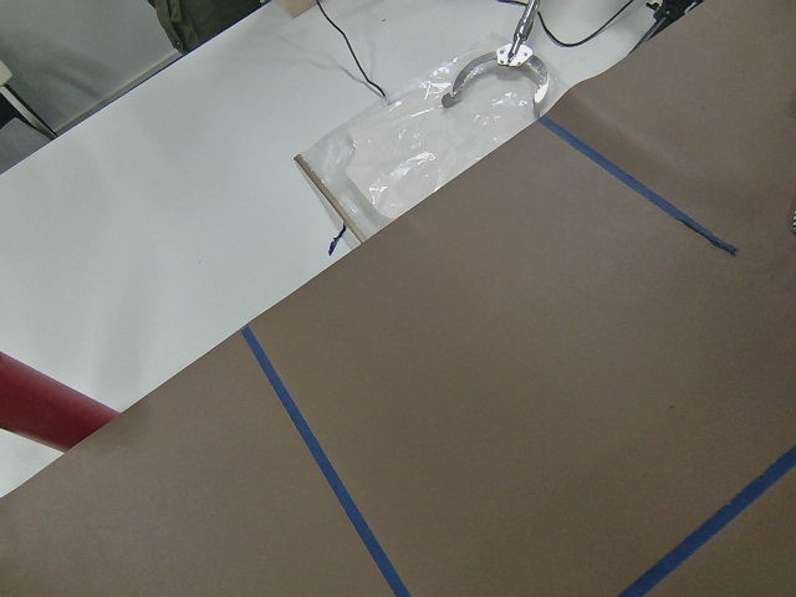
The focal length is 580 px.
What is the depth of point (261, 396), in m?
0.56
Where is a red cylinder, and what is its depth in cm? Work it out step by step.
Pixel: (45, 411)
Endpoints: (31, 438), (59, 384)
Size in the image = sqrt((59 - 31)^2 + (438 - 384)^2) = 61 px
Real size ≈ 5.9 cm
Distance from the camera = focal length * real size / size in the image = 580 * 5.9 / 61 = 56.1 cm
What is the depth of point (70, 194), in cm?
95.2
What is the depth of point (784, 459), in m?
0.43
